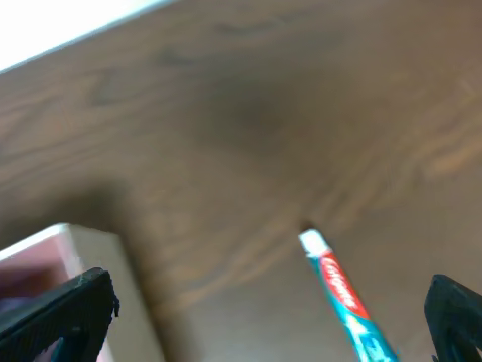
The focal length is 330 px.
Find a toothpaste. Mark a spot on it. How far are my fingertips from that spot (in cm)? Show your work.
Where the fingertips would meet: pixel (264, 299), depth ≈ 9.5 cm
Toothpaste: pixel (320, 251), depth ≈ 30.7 cm
Ahead = object depth - fingertip depth = 30.7 - 9.5 = 21.2 cm
Right of the fingertips ≈ 5.3 cm
Down from the fingertips ≈ 3.3 cm
Total distance = sqrt(ahead^2 + right^2 + down^2) = sqrt(21.2^2 + 5.3^2 + 3.3^2) = 22.1 cm
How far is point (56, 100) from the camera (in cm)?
38.2
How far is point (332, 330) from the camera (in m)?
0.306
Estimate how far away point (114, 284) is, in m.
0.282
